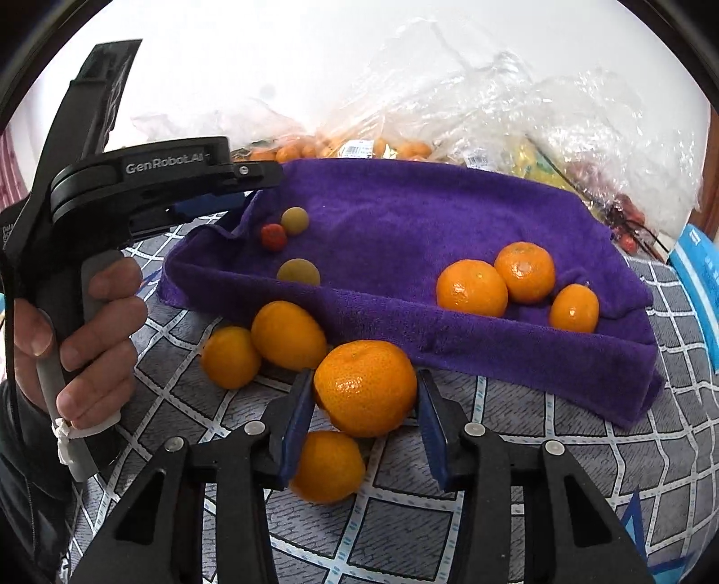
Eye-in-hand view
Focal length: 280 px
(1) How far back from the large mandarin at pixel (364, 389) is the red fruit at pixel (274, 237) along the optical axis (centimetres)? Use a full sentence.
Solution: Depth-wise, the red fruit at pixel (274, 237) exceeds the large mandarin at pixel (364, 389) by 10.6 centimeters.
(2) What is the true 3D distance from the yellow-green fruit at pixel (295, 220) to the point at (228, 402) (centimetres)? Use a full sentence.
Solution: A string stretched from the yellow-green fruit at pixel (295, 220) to the point at (228, 402) would measure 15.4 centimeters.
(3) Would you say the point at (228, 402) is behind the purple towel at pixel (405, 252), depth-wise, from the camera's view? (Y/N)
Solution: N
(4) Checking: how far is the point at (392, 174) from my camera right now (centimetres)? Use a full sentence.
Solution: The point at (392, 174) appears at a camera distance of 26.8 centimeters.
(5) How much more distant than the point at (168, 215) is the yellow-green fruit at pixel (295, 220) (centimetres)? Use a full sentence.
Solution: The depth gap between the point at (168, 215) and the farther yellow-green fruit at pixel (295, 220) is 8.1 centimeters.
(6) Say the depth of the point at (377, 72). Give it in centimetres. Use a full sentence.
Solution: The range from the camera to the point at (377, 72) is 26.6 centimeters.
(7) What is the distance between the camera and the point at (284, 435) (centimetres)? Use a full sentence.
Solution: From the viewpoint of this photo, the point at (284, 435) is 7.3 centimeters away.
